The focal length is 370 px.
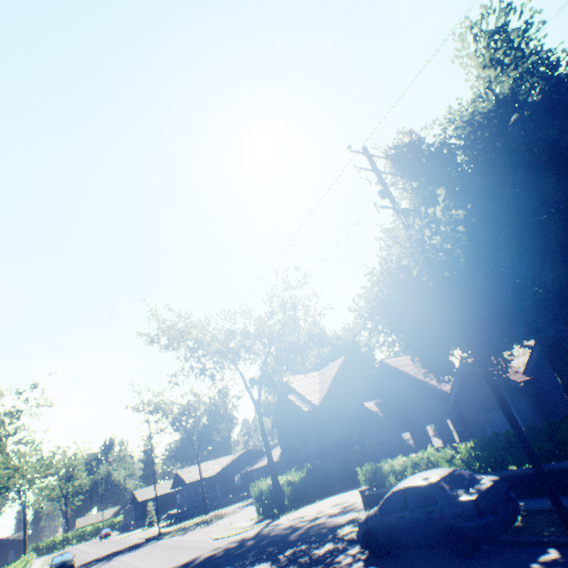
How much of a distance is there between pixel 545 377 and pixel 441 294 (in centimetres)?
1436

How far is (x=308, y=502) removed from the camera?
96.6ft

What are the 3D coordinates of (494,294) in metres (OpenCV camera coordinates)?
(6.91, 0.29, 12.14)

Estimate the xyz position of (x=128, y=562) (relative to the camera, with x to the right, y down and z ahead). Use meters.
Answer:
(-11.37, 20.21, 28.56)

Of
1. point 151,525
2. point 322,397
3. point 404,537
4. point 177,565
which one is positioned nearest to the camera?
point 404,537

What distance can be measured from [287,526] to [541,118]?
22.3 m

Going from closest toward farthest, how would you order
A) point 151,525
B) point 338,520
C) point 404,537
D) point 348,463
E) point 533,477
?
1. point 404,537
2. point 533,477
3. point 338,520
4. point 348,463
5. point 151,525

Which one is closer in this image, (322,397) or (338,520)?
(338,520)

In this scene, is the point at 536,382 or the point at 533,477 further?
the point at 536,382

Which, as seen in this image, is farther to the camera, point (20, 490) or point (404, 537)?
point (20, 490)

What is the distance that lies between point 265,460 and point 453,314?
43.4 metres

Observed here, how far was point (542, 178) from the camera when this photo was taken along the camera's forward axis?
10.1 m

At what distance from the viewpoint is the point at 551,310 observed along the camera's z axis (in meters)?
11.0

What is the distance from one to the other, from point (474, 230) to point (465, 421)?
19.5 m

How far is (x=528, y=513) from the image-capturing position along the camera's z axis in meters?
10.5

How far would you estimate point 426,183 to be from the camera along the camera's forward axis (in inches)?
543

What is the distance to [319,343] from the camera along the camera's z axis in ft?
256

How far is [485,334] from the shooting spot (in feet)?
42.1

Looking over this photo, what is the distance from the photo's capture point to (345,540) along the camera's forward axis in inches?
569

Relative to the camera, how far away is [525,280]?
12.0 meters

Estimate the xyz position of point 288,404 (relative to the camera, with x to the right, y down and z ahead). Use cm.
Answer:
(48, 1257, 4016)

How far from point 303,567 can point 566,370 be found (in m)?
11.2

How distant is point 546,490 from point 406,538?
387 cm
